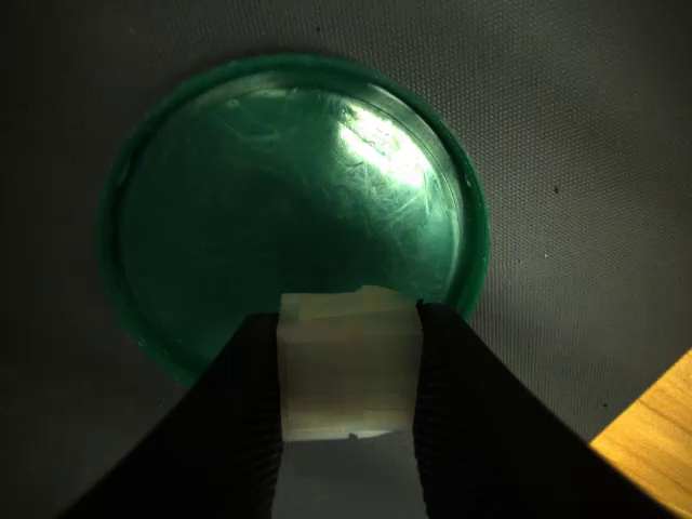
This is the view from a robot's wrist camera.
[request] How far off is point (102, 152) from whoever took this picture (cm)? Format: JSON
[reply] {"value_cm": 16.7}
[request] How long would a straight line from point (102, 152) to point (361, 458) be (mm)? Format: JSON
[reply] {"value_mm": 120}
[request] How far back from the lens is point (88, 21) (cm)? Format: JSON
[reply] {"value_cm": 15.6}
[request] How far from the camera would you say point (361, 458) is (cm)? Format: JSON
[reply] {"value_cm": 21.0}
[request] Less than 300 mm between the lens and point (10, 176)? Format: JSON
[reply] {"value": true}
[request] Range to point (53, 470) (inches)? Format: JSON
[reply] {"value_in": 7.8}
